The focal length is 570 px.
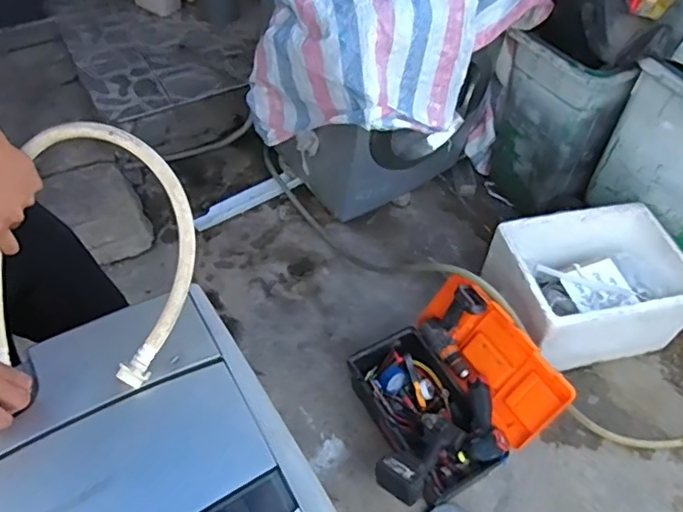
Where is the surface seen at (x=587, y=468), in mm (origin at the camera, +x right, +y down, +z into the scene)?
(680, 589, 1588)

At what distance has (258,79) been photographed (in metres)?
1.685

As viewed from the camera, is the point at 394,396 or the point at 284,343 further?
the point at 284,343

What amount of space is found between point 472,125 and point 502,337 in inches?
39.09

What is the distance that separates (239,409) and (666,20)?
1.427 metres

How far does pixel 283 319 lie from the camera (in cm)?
189.4

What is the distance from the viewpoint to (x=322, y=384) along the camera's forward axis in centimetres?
177.1

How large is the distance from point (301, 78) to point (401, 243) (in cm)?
77.4

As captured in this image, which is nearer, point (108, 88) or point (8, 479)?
point (8, 479)

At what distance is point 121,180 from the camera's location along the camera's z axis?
2.180m

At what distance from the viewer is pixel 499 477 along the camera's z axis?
1572mm

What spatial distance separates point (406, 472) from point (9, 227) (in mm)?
1012

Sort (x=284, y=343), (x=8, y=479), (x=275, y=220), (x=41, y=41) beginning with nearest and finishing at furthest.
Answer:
1. (x=8, y=479)
2. (x=284, y=343)
3. (x=275, y=220)
4. (x=41, y=41)

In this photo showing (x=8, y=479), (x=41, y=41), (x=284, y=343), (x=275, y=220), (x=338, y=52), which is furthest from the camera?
(x=41, y=41)

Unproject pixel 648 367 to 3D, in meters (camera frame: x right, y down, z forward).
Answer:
(0.951, 0.346, 1.779)

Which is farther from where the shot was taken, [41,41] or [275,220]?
[41,41]

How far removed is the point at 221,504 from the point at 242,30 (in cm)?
236.9

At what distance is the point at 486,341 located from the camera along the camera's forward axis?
156.7 cm

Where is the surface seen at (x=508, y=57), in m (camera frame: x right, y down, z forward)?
(0.567, -0.674, 1.944)

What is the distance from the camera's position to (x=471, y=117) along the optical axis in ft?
7.111

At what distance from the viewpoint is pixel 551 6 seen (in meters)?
1.701

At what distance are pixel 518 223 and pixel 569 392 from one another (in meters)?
0.581

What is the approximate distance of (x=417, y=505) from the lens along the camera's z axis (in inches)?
58.06
